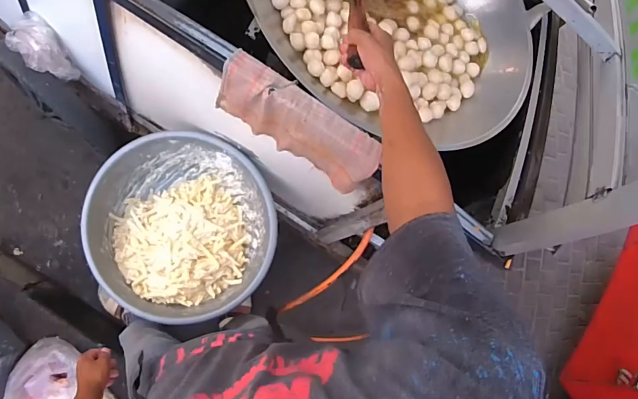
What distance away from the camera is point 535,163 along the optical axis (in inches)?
30.84

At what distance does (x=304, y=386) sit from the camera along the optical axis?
0.305 m

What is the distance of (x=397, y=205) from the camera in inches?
18.62

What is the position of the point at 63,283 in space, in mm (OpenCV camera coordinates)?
(-893, 331, 1272)

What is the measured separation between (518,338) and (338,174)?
51.3cm

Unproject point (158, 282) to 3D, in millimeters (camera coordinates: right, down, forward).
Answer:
(-366, 201, 908)

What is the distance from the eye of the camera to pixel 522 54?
84.9cm

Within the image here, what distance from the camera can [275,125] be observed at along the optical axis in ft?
2.281

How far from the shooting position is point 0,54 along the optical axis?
83.6cm

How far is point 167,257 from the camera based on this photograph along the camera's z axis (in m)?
0.917

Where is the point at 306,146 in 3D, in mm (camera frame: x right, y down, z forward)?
(-21, -90, 712)

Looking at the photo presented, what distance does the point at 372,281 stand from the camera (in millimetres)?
406

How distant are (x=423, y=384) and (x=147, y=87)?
93.3 centimetres

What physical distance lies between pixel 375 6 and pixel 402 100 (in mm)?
436

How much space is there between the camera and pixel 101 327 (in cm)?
123.4
